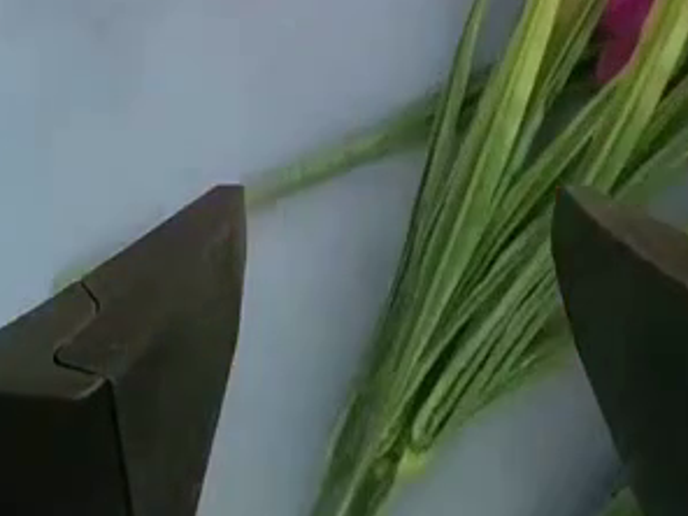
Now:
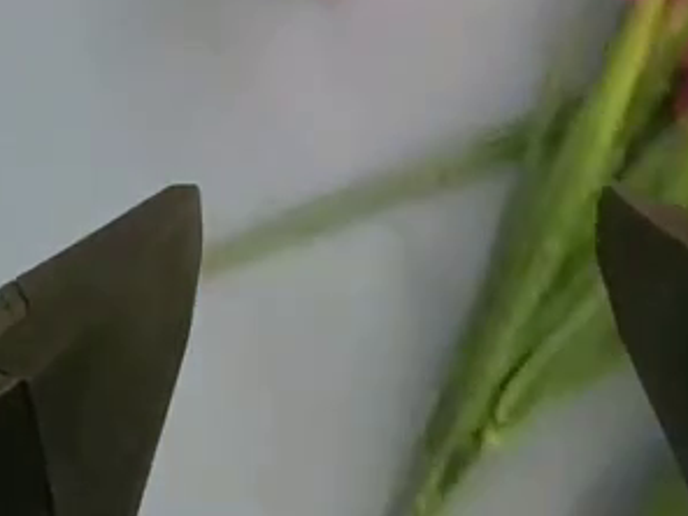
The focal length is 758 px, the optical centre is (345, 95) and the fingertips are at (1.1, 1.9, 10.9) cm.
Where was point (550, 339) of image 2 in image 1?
[467, 344]
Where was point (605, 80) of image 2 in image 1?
[520, 37]
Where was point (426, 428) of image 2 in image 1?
[334, 456]
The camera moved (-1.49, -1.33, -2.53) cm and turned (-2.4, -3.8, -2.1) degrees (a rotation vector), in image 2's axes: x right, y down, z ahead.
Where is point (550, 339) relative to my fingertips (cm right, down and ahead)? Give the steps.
Same point in image 1: (467, 344)
Lens distortion: small
With the camera's turn undone = (467, 344) rotated by (2.4, 3.8, 2.1) degrees = (509, 317)
Parallax in x = 509 - 550 = -41 px
Pixels from centre = 509 - 345 = 164 px
Depth = (focal length * move right - pixels from centre * move ahead) / parallax = (758 * (-1.49) - 164 * (-2.53)) / (-41) = (-1129.42 - (-414.92)) / (-41) = -714.5 / (-41) = 17.4 cm
Right of the camera = (x - centre x) * depth / focal length = (550 - 345) * 17.4 / 758 = 4.7 cm
Down from the camera = (y - centre y) * depth / focal length = (339 - 95) * 17.4 / 758 = 5.6 cm
From the fingertips = (right, down, depth) - fingertips = (4.7, 5.6, 17.4) - (1.1, 1.9, 10.9) = (3.6, 3.7, 6.5) cm
Would the fingertips close on that exact spot? no
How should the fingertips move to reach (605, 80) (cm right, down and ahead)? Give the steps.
Same point in image 1: (520, 37)
Lens distortion: small
With the camera's turn undone = (520, 37) rotated by (2.4, 3.8, 2.1) degrees = (577, 11)
Parallax in y = 11 - 80 = -69 px
Pixels from centre = 11 - 95 = -84 px
Depth = (focal length * move down - pixels from centre * move ahead) / parallax = (758 * (-1.33) - (-84) * (-2.53)) / (-69) = (-1008.14 - 212.52) / (-69) = -1220.66 / (-69) = 17.7 cm
Right of the camera = (x - centre x) * depth / focal length = (605 - 345) * 17.7 / 758 = 6.1 cm
Down from the camera = (y - centre y) * depth / focal length = (80 - 95) * 17.7 / 758 = -0.4 cm
From the fingertips = (right, down, depth) - fingertips = (6.1, -0.4, 17.7) - (1.1, 1.9, 10.9) = (5.0, -2.3, 6.8) cm
Would the fingertips close on that exact spot? no
